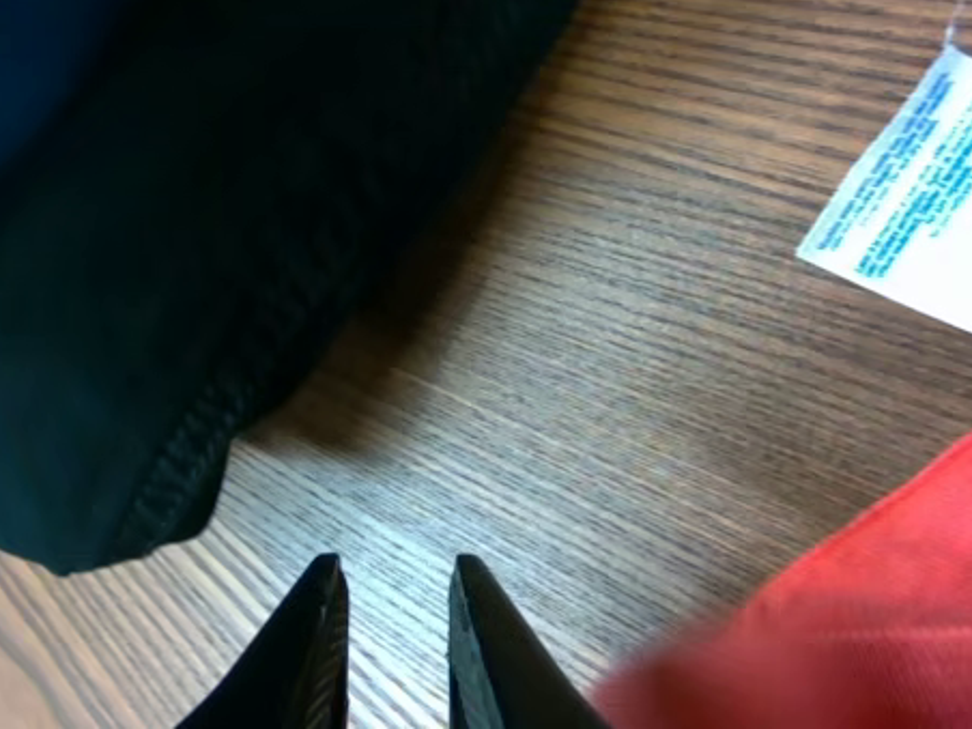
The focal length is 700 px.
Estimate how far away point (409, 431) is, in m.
0.157
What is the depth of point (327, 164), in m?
0.123
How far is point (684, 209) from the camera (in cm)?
12.3
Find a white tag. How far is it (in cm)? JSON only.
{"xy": [953, 222], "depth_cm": 10.1}
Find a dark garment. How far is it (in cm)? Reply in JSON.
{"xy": [284, 123], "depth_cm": 12.2}
